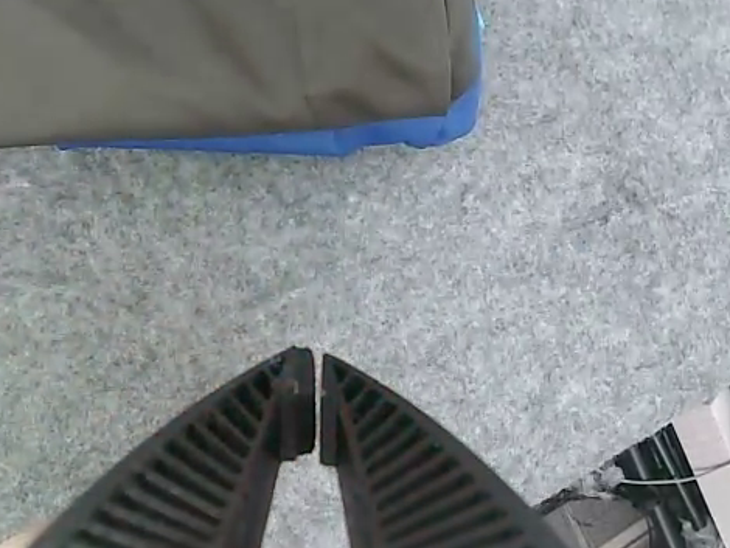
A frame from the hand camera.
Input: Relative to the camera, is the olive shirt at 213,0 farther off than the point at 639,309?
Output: no
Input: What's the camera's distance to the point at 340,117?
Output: about 22 cm
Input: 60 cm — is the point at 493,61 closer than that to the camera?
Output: yes
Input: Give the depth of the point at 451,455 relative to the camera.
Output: about 10 cm
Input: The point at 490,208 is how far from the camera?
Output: about 29 cm
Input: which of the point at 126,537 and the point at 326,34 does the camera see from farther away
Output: the point at 326,34
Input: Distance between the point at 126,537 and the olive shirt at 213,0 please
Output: about 17 cm
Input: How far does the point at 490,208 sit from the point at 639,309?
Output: about 8 cm
